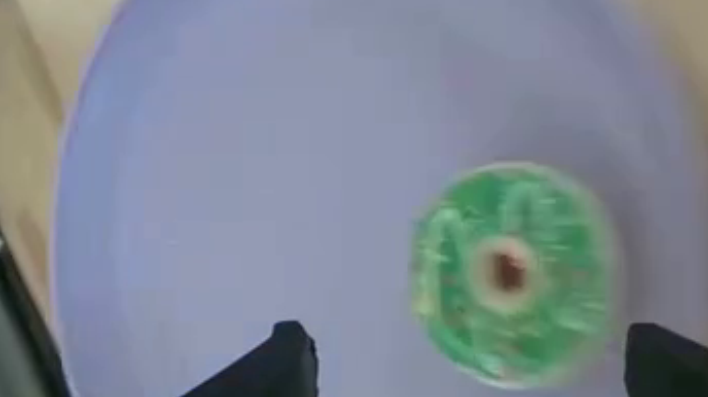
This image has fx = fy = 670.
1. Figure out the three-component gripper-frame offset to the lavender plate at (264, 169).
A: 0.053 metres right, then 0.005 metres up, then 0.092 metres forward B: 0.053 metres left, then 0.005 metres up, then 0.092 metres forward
B: 0.053 metres left, then 0.005 metres up, then 0.092 metres forward
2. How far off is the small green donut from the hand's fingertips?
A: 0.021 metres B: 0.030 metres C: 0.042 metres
C: 0.042 metres
